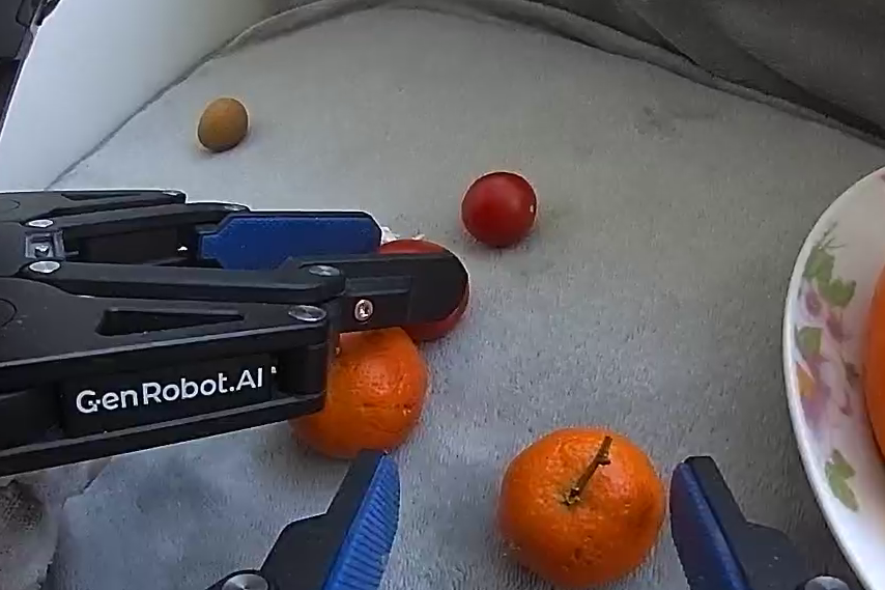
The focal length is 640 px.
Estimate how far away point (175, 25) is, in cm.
34.2
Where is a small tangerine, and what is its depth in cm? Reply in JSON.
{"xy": [582, 507], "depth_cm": 12.5}
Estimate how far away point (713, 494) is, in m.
0.10
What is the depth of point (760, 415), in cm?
16.2
